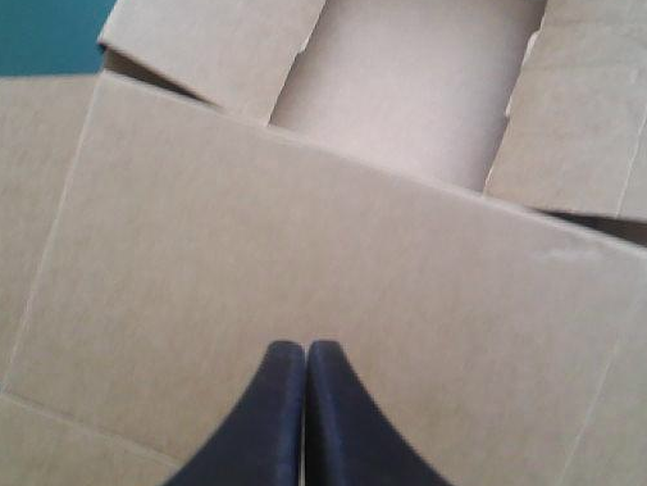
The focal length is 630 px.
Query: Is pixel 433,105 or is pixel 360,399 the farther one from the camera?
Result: The more distant is pixel 433,105.
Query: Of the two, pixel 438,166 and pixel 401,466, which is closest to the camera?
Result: That would be pixel 401,466.
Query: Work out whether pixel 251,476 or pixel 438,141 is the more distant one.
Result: Farther: pixel 438,141
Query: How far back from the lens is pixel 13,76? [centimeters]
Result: 42.7 cm.
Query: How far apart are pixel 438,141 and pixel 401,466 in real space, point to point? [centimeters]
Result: Roughly 34.0 cm in a straight line.
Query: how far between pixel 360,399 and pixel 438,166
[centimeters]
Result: Somewhere around 31.5 cm.
